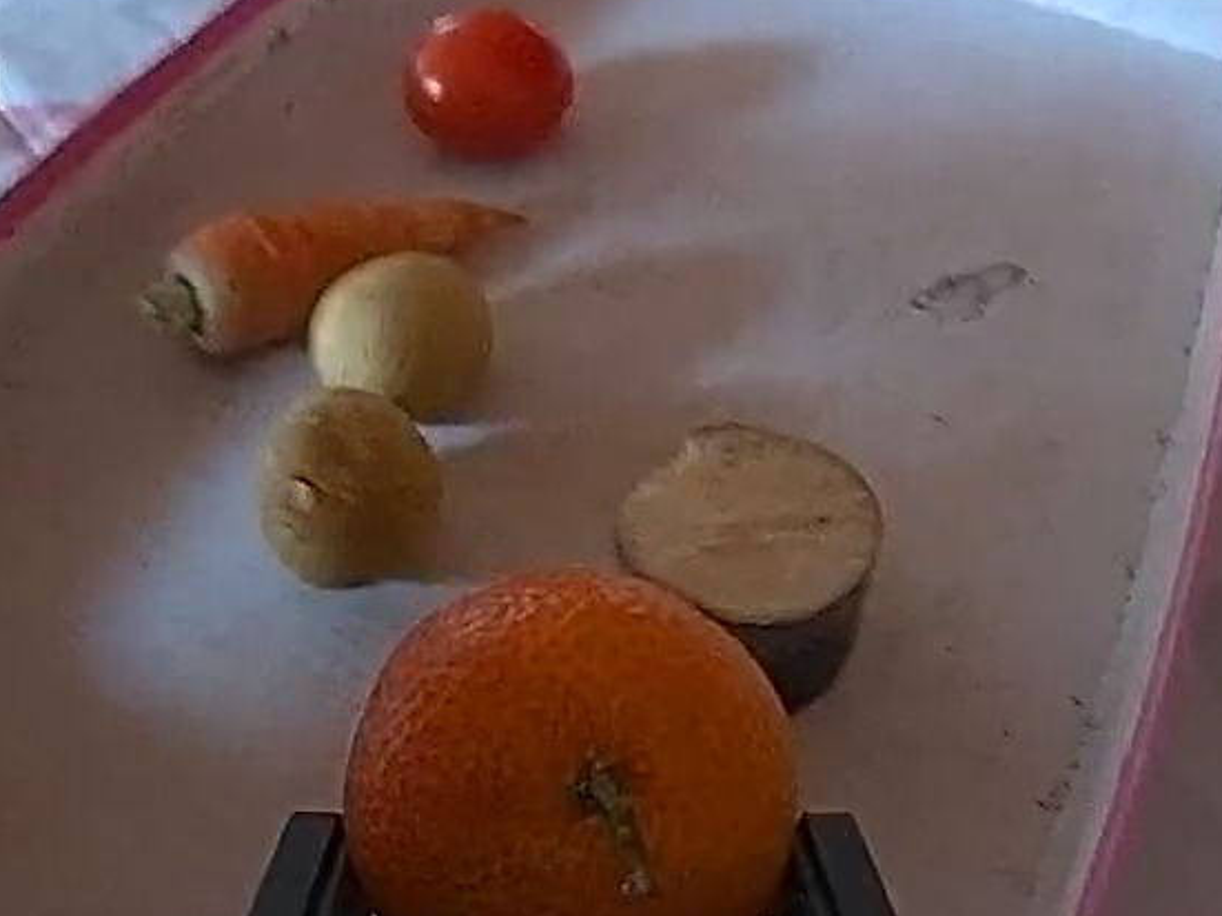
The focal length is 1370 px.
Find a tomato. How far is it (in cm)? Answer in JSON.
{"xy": [491, 83], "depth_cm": 23.7}
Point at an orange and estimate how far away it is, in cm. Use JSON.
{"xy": [566, 795], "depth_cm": 10.1}
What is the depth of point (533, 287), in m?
0.229
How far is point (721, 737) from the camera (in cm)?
10.6
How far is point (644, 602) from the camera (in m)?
0.113
